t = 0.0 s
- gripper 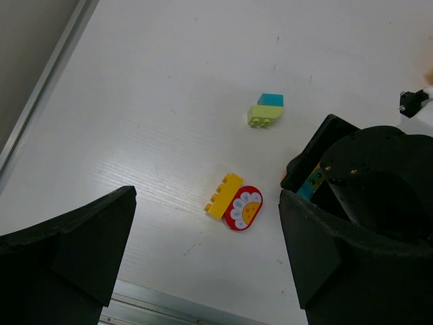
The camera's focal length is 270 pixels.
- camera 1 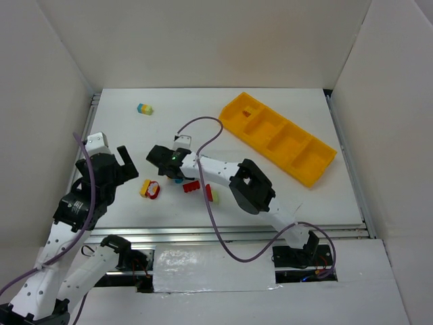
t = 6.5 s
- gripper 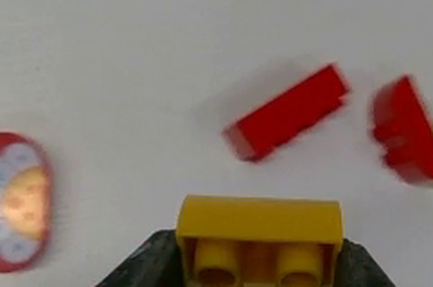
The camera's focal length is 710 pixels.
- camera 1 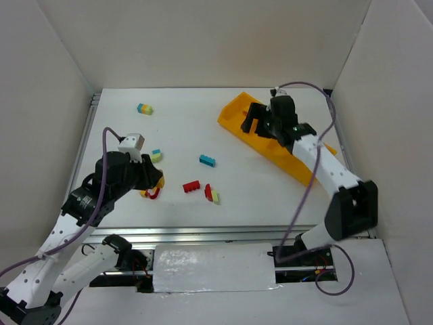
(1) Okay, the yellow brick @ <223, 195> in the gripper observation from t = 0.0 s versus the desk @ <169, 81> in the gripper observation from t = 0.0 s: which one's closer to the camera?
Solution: the yellow brick
